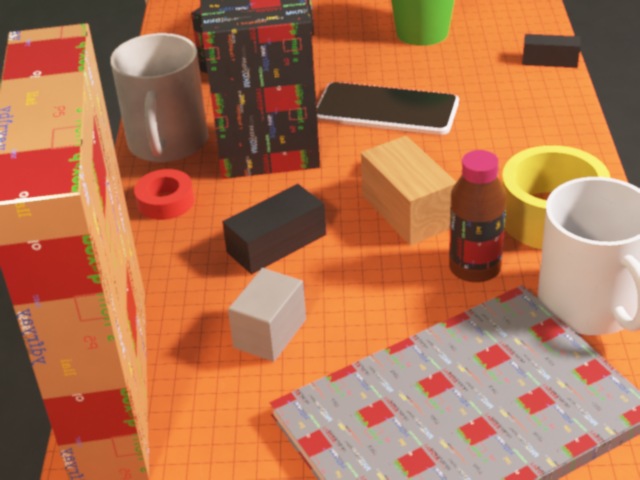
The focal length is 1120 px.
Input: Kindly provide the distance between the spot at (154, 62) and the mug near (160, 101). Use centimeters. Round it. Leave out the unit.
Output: 8
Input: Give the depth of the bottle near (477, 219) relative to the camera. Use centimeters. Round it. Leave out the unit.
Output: 94
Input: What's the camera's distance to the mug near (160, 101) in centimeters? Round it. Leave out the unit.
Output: 110
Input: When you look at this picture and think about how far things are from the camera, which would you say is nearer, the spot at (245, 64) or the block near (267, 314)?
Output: block near (267, 314)
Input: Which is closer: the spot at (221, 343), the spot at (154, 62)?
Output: spot at (221, 343)
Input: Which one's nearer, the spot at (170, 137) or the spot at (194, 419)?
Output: spot at (194, 419)
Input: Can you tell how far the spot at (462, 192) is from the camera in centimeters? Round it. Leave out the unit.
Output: 94
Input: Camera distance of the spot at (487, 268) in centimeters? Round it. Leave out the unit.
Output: 98
